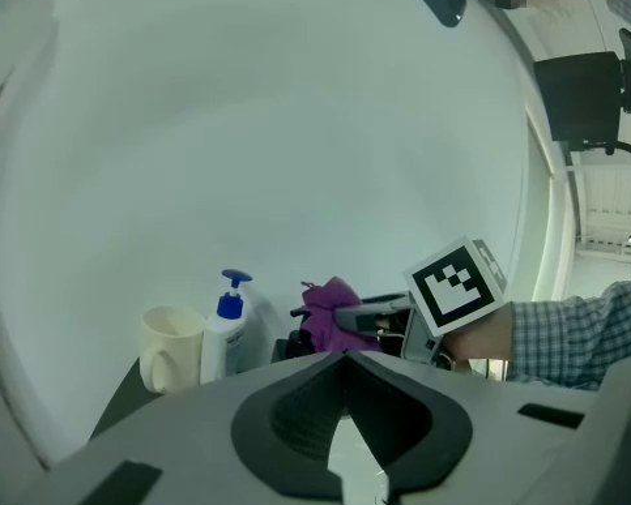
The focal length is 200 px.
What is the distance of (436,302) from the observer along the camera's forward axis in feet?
0.461

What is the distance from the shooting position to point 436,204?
387mm

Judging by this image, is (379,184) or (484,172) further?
(484,172)

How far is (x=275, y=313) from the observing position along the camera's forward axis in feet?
1.017

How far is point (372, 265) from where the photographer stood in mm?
354

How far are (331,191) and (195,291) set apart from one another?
0.848ft

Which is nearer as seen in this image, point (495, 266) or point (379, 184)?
point (495, 266)

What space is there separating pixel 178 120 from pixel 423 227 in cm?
47.7

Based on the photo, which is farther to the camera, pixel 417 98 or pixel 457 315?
pixel 417 98

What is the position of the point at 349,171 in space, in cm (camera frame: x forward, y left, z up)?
(31.4, -5.6, 13.7)

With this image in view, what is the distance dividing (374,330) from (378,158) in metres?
0.292

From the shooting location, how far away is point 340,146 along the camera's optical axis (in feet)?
0.994

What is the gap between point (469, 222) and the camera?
17.24 inches

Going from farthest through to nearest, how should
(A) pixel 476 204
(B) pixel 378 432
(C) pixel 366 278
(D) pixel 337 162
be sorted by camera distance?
1. (A) pixel 476 204
2. (C) pixel 366 278
3. (D) pixel 337 162
4. (B) pixel 378 432

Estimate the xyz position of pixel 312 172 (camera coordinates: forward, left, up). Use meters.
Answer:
(0.297, 0.005, 0.125)

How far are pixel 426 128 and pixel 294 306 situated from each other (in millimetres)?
459

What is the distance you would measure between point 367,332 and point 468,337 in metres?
0.105

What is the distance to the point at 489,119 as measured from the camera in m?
0.432

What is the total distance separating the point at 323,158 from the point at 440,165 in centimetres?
29.0

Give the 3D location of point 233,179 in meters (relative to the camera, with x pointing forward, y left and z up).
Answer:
(0.263, 0.118, 0.103)

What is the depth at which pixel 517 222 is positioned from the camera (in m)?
0.560

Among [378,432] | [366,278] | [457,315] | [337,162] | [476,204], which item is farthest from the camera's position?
[476,204]

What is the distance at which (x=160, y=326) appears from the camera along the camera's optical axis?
0.726ft
